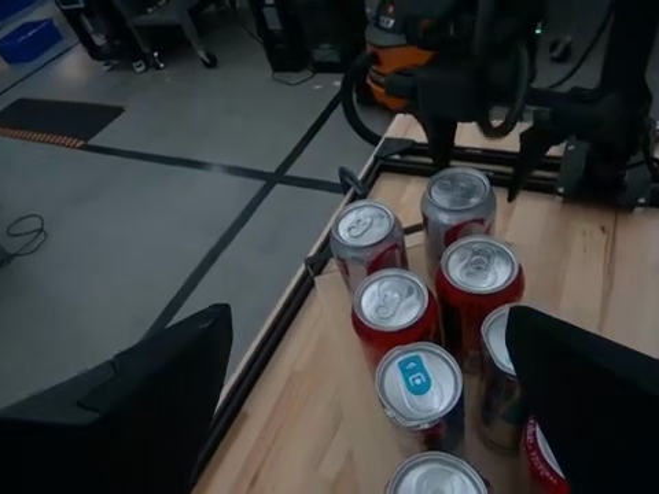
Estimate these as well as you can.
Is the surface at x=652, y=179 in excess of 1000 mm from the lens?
no

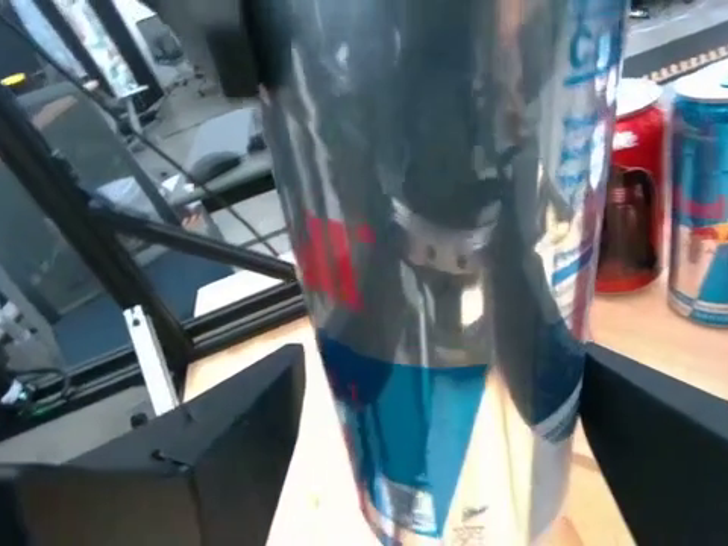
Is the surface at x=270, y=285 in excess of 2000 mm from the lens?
no

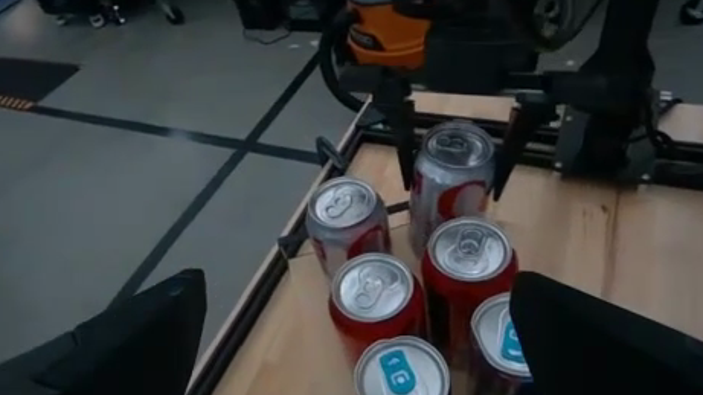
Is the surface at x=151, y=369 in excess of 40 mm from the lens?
yes

